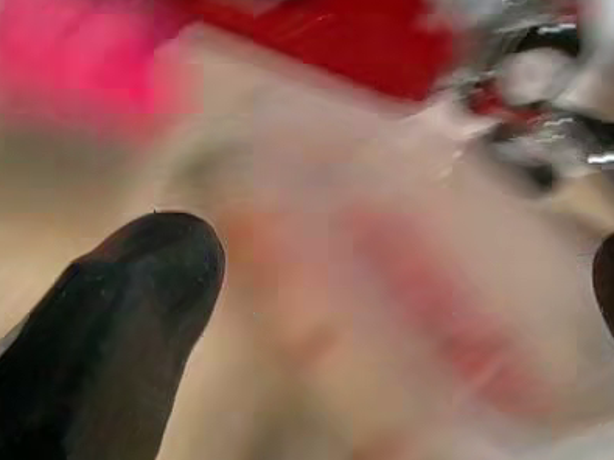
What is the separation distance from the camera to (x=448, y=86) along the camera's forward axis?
54.6cm

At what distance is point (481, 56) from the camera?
1.846 feet

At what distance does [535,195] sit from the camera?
437 mm

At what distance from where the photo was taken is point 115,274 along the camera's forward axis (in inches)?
2.93

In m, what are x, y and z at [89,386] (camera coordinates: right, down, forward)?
(-0.021, 0.015, 0.064)

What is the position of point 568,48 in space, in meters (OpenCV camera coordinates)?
(0.240, -0.166, 0.556)

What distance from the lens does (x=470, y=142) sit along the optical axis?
0.471 m

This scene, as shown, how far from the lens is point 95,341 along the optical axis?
0.066 meters

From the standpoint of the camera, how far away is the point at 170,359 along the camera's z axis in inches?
3.49

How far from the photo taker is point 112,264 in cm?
7.7

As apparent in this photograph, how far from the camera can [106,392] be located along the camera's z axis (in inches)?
2.62

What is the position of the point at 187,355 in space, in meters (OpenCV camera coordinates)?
(-0.018, 0.019, 0.100)
